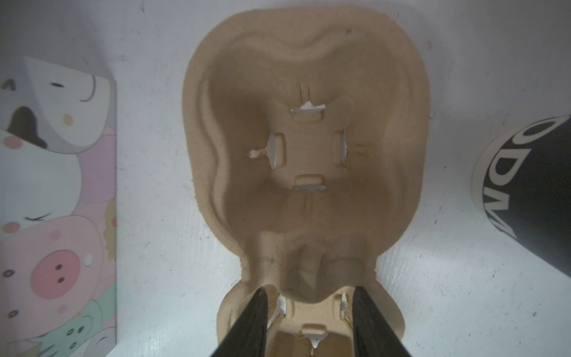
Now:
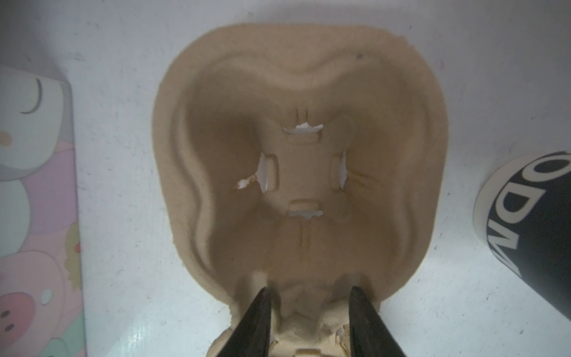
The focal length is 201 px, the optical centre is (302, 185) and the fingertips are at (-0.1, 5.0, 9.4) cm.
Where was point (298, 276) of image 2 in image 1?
[301, 232]
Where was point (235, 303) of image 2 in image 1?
[245, 255]
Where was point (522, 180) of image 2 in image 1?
[512, 145]
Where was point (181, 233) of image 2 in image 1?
[202, 188]
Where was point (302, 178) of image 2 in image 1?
[306, 154]
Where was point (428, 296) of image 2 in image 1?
[431, 272]
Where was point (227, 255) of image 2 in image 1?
[240, 215]
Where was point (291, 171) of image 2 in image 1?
[296, 147]
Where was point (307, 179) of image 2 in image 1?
[311, 155]
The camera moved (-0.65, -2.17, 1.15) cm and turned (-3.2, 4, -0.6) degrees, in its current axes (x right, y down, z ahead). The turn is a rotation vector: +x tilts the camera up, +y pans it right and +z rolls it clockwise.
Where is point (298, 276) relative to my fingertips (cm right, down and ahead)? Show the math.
In image 1: (301, 232)
Lens distortion: small
With the camera's turn undone = (301, 232) rotated by (3.2, -4, 0.6) degrees = (287, 220)
Parallax in y = 220 - 276 = -56 px
Pixels from centre = 220 - 185 = 35 px
Depth = (focal length * move down - pixels from centre * move ahead) / parallax = (201 * (-2.17) - 35 * 1.15) / (-56) = (-436.17 - 40.25) / (-56) = -476.42 / (-56) = 8.5 cm
Right of the camera ~ -0.2 cm
Down from the camera ~ 3.6 cm
From the fingertips = (right, down, depth) - fingertips = (-0.2, 3.6, 8.5) - (-0.1, 5.0, 9.4) = (-0.1, -1.4, -0.9) cm
Between the fingers? maybe
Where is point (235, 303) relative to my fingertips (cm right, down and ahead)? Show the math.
In image 1: (245, 255)
Lens distortion: small
With the camera's turn undone = (245, 255) rotated by (3.2, -4, 0.6) degrees = (230, 243)
Parallax in y = 243 - 303 = -60 px
Pixels from centre = 243 - 185 = 58 px
Depth = (focal length * move down - pixels from centre * move ahead) / parallax = (201 * (-2.17) - 58 * 1.15) / (-60) = (-436.17 - 66.7) / (-60) = -502.87 / (-60) = 8.4 cm
Right of the camera ~ -2.8 cm
Down from the camera ~ 4.6 cm
From the fingertips = (right, down, depth) - fingertips = (-2.8, 4.6, 8.4) - (-0.1, 5.0, 9.4) = (-2.7, -0.4, -1.0) cm
Between the fingers? maybe
